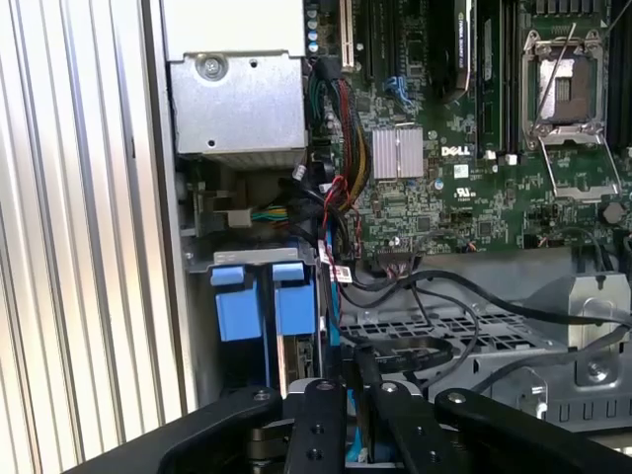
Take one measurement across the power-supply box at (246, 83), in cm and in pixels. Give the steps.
Actual size ~ 6.2 cm
Edge pixels: (170, 85), (302, 82)
Apparent size = sqrt((302 - 170)**2 + (85 - 82)**2) = 132 px
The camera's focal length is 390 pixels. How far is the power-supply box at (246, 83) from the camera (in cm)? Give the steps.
Distance from the camera = focal length * actual size / apparent size = 390 * 6.2 / 132 = 18.3 cm
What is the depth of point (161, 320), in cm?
35.8
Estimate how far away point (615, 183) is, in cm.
33.8
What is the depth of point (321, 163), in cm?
32.5
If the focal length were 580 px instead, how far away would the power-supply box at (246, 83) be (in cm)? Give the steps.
Distance from the camera = focal length * actual size / apparent size = 580 * 6.2 / 132 = 27.2 cm
